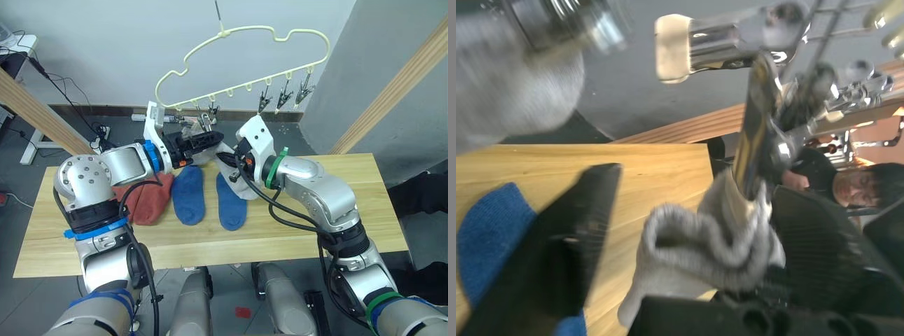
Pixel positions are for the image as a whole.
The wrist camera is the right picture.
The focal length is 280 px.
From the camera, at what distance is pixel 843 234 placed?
6.8 cm

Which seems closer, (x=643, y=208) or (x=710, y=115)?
(x=643, y=208)

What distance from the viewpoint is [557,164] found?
0.293 m

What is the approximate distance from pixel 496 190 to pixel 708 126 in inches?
14.64

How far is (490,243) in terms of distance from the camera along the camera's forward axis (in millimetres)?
215

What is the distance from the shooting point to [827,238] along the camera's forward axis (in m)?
0.070

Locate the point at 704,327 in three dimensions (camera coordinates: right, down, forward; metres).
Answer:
(0.004, 0.028, 0.049)

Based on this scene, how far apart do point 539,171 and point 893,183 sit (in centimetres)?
100.2

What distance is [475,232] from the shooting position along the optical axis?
0.211 meters

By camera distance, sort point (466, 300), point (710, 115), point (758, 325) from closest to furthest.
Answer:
1. point (758, 325)
2. point (466, 300)
3. point (710, 115)

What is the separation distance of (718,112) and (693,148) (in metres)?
0.081

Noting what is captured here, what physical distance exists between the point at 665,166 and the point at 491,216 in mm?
249

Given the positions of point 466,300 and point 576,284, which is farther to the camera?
point 466,300

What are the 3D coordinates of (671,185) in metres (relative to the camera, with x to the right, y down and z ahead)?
(-0.015, 0.027, 0.429)

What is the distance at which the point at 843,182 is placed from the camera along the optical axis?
0.958 meters

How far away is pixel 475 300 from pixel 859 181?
104.6 centimetres

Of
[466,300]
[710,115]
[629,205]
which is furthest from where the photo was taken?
[710,115]

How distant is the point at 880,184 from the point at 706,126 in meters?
0.700

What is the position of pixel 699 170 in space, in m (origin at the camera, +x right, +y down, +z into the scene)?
(0.034, 0.004, 0.503)

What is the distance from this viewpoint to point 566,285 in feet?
0.208

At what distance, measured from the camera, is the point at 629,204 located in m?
0.353

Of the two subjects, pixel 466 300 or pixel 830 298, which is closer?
pixel 830 298

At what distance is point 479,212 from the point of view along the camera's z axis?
0.714 ft
